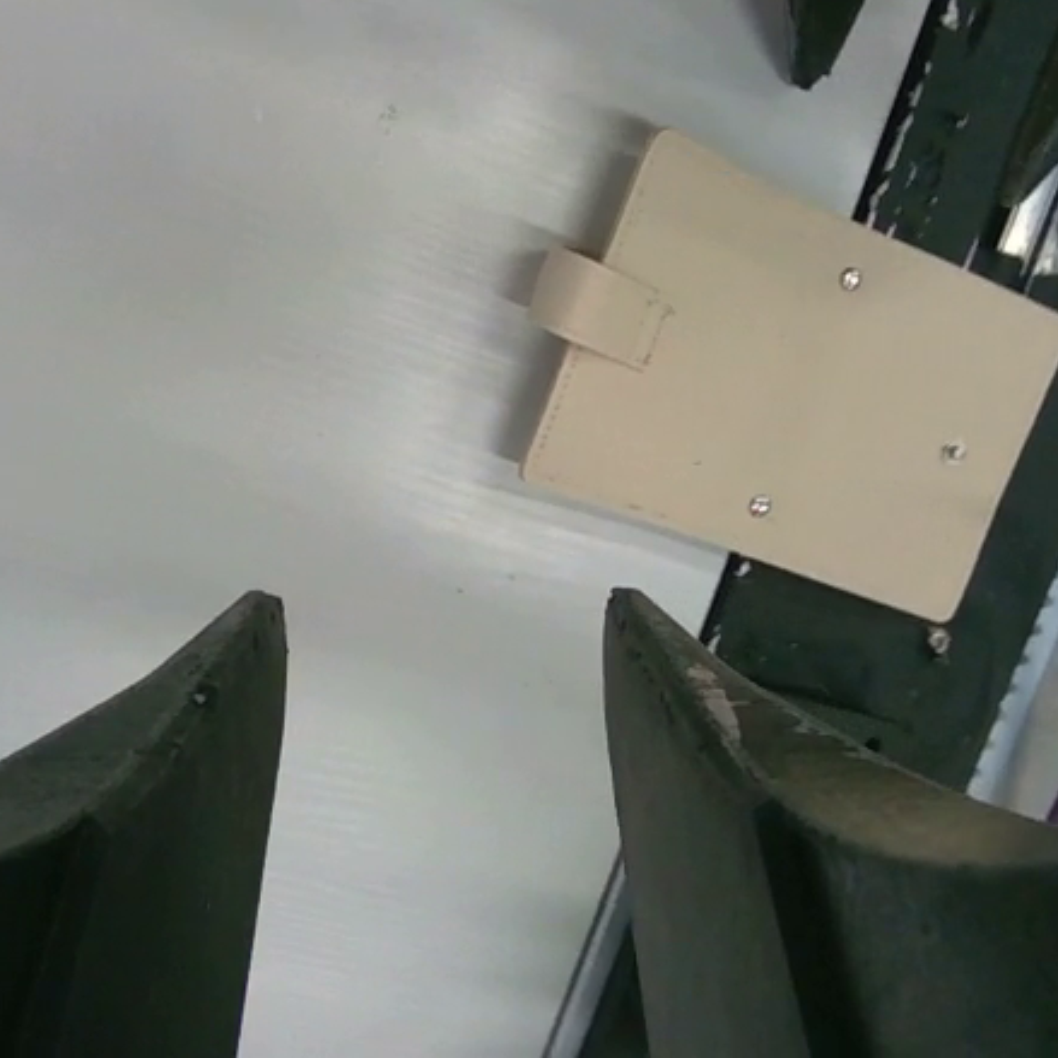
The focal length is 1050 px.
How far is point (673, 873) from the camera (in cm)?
10.0
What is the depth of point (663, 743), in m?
0.10
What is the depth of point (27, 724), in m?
0.30
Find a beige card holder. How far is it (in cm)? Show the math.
Pixel: (806, 377)
Endpoints: (708, 540), (840, 219)
Size in the image = √((840 − 708)² + (540 − 219)²) = 347 px
True size ≈ 10.2 cm
Depth = focal length × true size / size in the image = 1050 × 10.2 / 347 = 30.9 cm
